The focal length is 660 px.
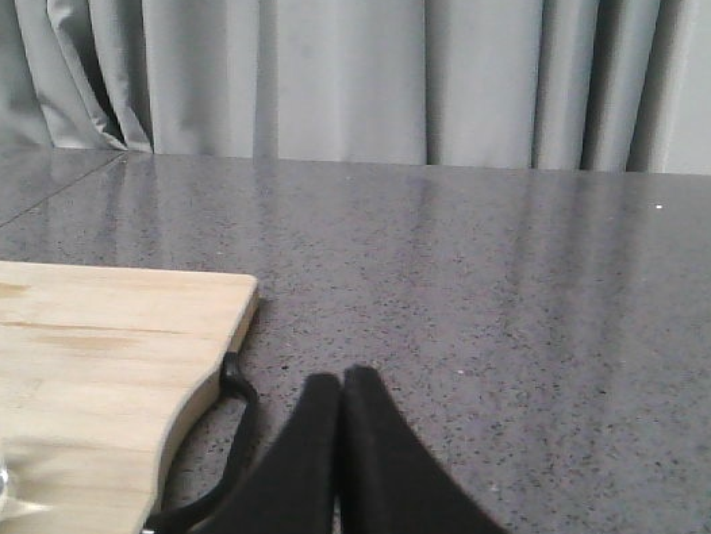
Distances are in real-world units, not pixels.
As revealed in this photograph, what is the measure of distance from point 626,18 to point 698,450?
0.498 m

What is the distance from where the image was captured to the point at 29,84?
70.6 centimetres

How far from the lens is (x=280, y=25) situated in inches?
27.34

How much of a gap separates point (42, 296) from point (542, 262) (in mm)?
312

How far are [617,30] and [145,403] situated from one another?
593mm

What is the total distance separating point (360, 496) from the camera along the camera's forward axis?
8.6 cm

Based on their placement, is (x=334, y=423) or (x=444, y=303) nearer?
(x=334, y=423)

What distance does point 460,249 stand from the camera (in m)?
0.474

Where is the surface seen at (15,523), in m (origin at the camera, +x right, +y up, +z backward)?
(-0.103, -0.077, -0.205)

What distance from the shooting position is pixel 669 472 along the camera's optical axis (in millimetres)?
265

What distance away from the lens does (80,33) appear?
656mm

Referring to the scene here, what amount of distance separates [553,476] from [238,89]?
559 mm

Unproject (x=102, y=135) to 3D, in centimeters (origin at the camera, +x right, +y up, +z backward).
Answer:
(-27.3, 14.1, -70.7)

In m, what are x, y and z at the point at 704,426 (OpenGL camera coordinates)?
(0.150, -0.068, -0.292)

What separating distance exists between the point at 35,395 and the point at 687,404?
280 millimetres

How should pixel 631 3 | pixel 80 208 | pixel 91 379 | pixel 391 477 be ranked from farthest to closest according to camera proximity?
pixel 631 3 → pixel 80 208 → pixel 91 379 → pixel 391 477

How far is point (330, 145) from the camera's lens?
717 millimetres

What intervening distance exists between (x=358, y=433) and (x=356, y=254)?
0.369m

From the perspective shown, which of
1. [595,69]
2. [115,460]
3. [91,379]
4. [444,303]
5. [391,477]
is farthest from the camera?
[595,69]

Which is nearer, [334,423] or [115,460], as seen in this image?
[334,423]

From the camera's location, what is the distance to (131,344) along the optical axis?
306 millimetres

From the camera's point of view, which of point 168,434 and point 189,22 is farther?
point 189,22

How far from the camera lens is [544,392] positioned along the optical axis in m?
0.311
